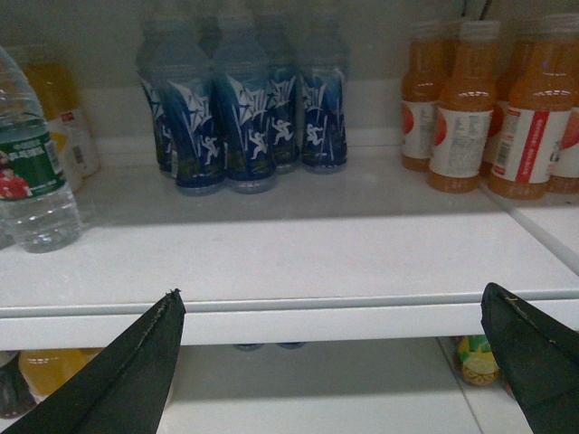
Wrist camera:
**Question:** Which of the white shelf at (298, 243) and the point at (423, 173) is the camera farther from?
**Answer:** the point at (423, 173)

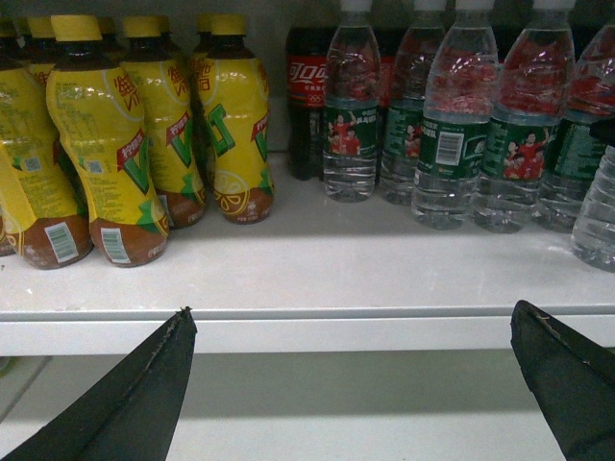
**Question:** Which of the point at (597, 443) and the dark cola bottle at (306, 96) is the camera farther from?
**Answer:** the dark cola bottle at (306, 96)

